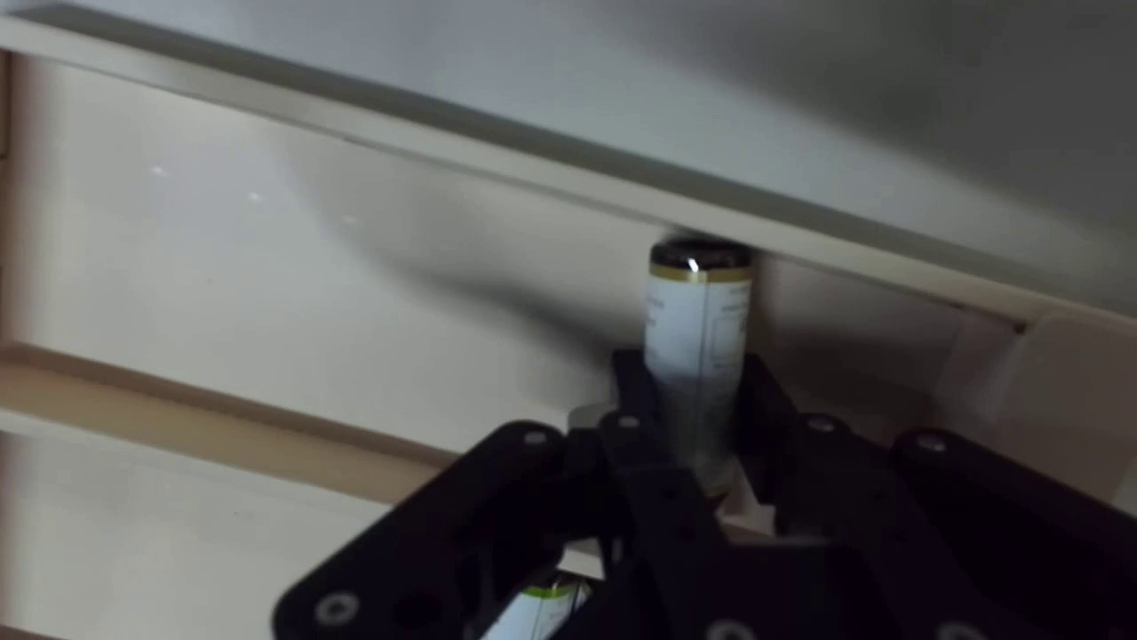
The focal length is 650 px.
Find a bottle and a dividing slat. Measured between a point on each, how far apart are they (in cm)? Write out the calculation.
Bottle: at (697, 329), depth ~ 14.7 cm
Dividing slat: at (222, 436), depth ~ 16.6 cm
Difference in the image plane ~ 12.1 cm
Depth difference = 16.6 - 14.7 = 1.9 cm
Straight-line distance = sqrt(difference in the image plane**2 + depth difference**2) = sqrt(12.1**2 + 1.9**2) = 12.2 cm
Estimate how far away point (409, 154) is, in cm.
15.7
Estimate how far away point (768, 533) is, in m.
0.180
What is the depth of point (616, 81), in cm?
16.0
